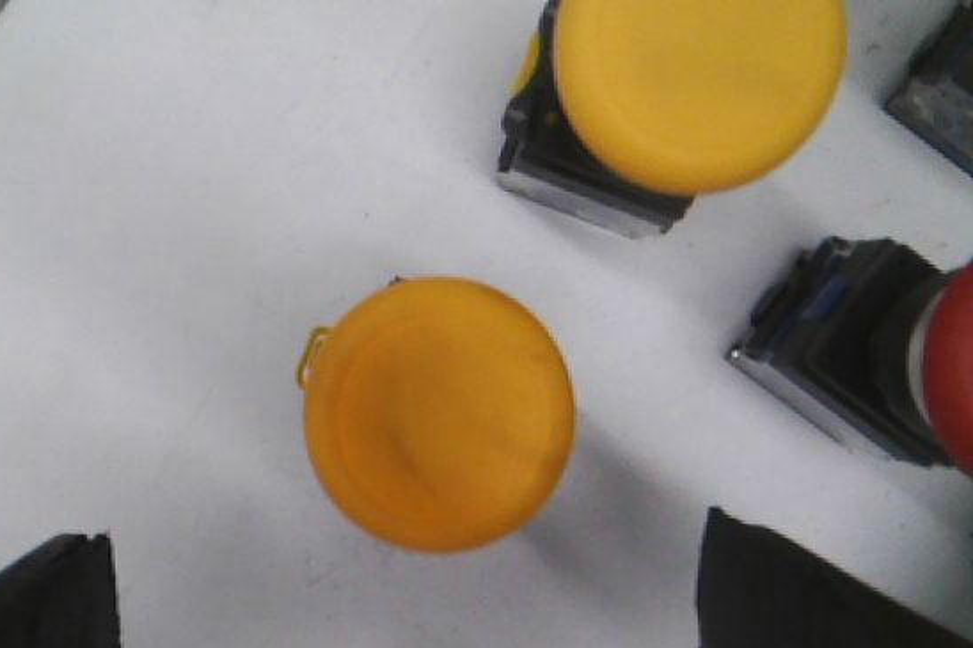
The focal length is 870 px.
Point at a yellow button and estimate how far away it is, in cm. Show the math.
Location: (439, 412)
Edge pixels: (371, 294), (507, 533)
Size in the image = √((507 − 371)² + (533 − 294)²) = 275 px
Actual size ≈ 3.8 cm
Depth = focal length × actual size ÷ size in the image = 870 × 3.8 ÷ 275 = 12.0 cm
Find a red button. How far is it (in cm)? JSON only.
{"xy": [883, 355], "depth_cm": 14.1}
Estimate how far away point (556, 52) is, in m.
0.12
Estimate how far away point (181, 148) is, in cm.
19.0
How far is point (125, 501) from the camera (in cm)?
19.5
